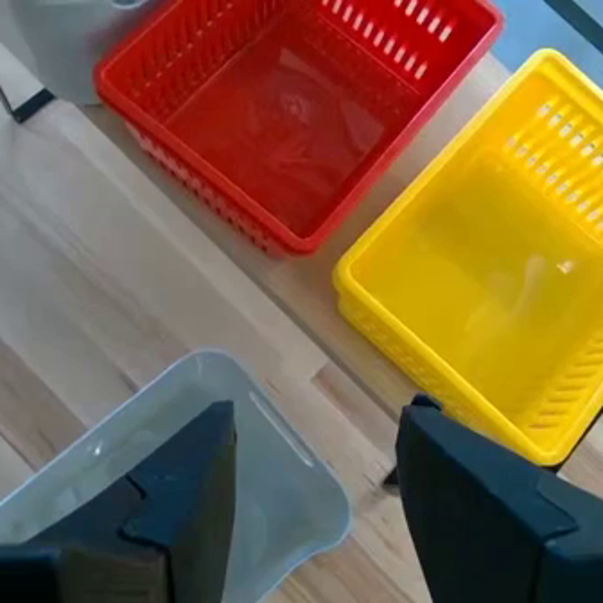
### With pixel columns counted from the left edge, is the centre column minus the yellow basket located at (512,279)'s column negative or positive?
negative

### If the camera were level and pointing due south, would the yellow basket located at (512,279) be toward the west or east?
west

